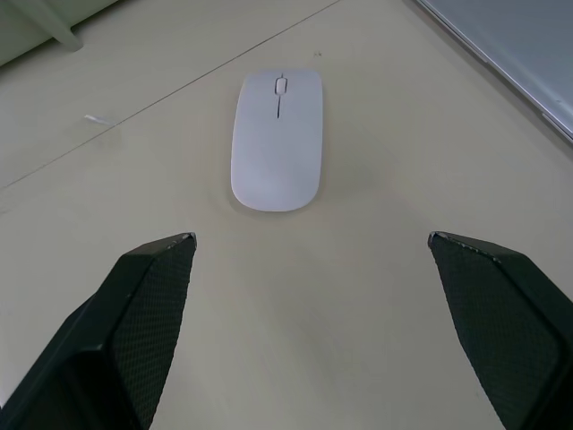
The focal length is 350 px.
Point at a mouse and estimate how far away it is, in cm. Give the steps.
Pixel: (277, 138)
Edges: (232, 140), (322, 140)
Apparent size = 322 - 232 = 90 px
Physical size: about 6.8 cm
Distance = focal length * physical size / apparent size = 350 * 6.8 / 90 = 26.4 cm
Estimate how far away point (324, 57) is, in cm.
28.6
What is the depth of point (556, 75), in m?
0.24
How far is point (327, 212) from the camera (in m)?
0.23
